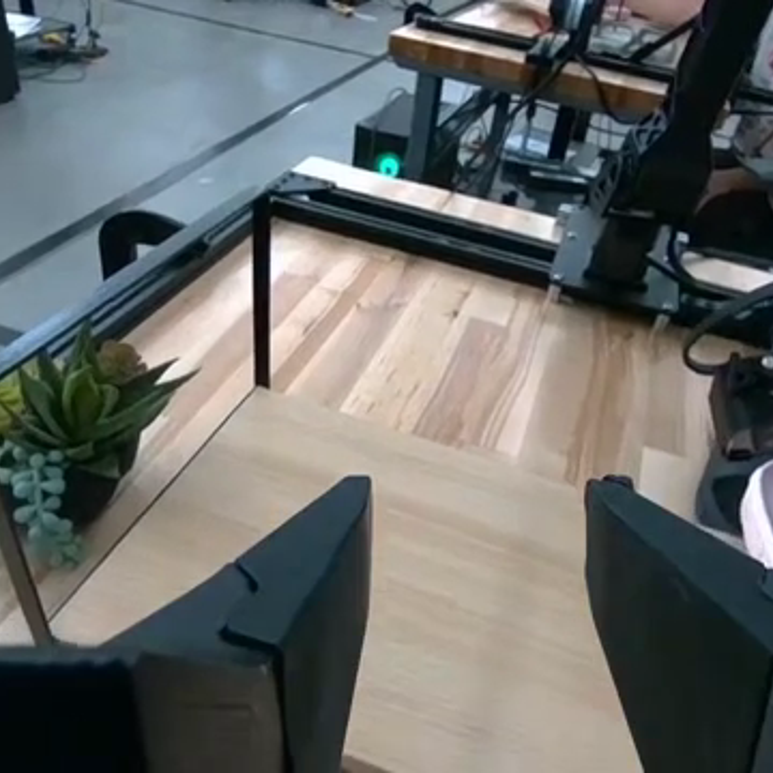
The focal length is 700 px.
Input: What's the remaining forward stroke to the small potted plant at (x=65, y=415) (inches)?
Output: 8.8
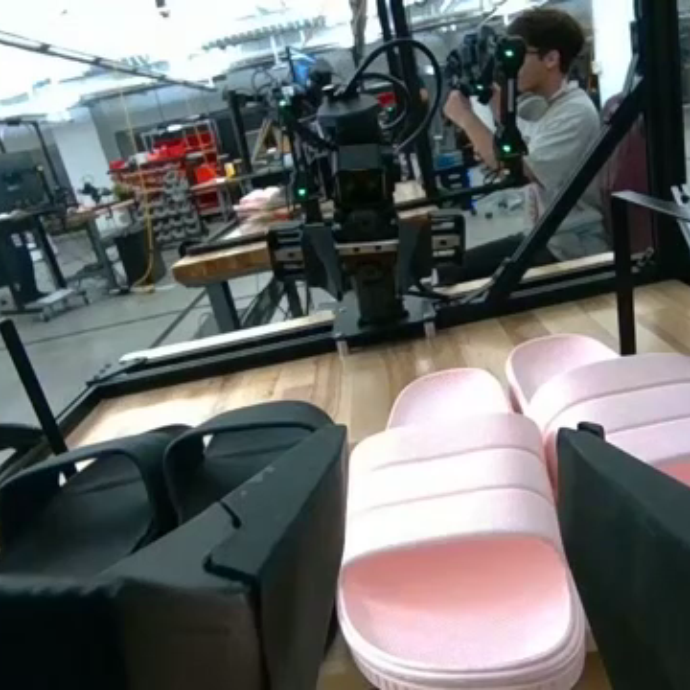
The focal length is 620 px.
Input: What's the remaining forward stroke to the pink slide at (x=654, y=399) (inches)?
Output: 6.8
